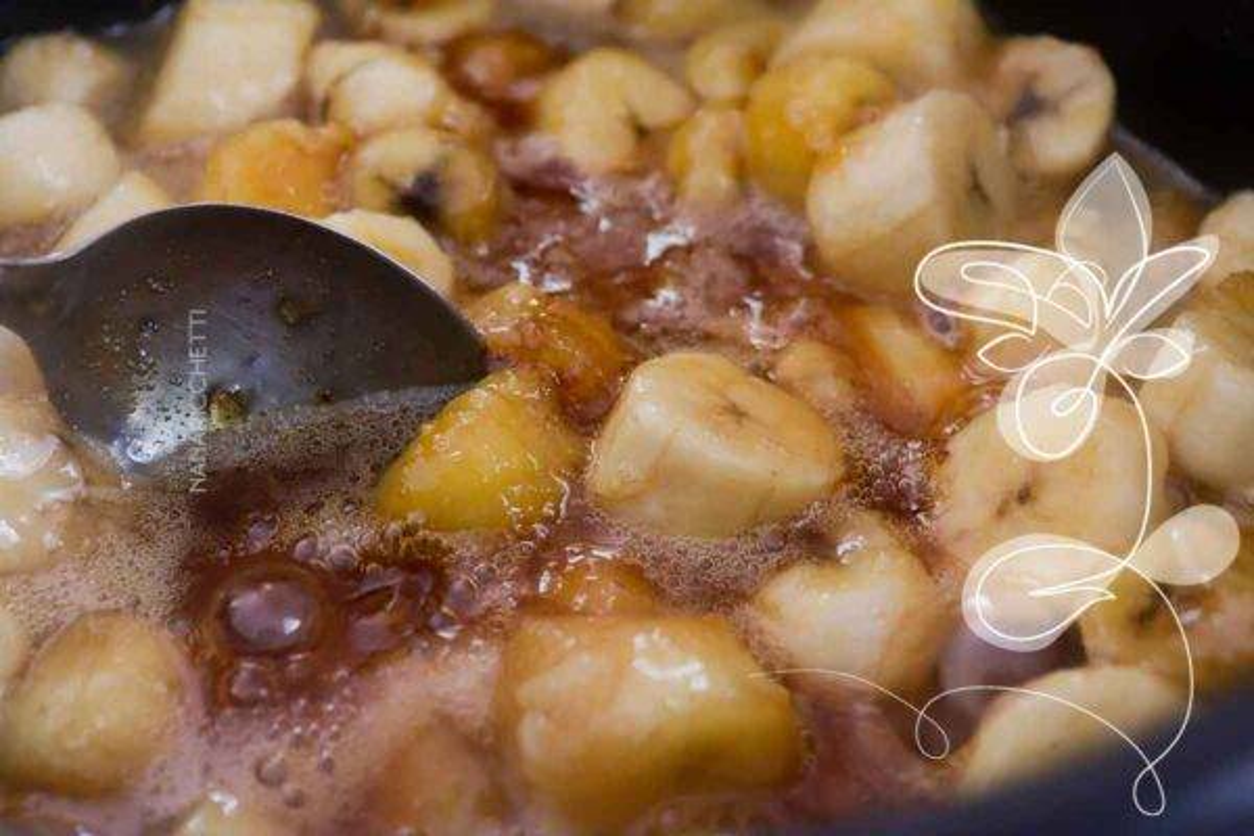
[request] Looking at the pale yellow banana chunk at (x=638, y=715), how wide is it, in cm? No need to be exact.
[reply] 3
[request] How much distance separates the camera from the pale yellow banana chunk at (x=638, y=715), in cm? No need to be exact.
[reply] 24
